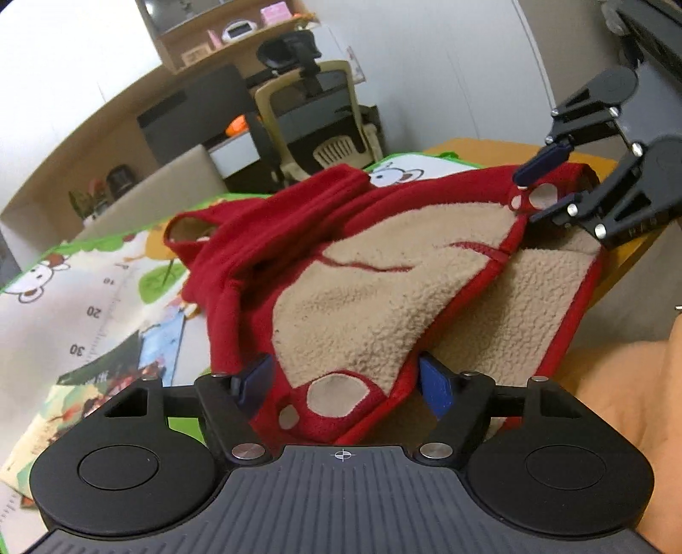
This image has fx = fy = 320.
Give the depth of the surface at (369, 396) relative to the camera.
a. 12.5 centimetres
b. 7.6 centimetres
a.
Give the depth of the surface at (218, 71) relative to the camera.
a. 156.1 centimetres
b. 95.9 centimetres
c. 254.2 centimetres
a.
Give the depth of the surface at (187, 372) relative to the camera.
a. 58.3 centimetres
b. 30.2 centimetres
b.
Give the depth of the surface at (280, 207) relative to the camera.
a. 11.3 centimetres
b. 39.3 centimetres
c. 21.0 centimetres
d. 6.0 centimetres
b.
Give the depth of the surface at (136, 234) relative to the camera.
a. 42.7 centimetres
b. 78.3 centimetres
b.
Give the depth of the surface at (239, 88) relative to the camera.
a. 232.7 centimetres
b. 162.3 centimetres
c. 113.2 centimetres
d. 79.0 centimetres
b.
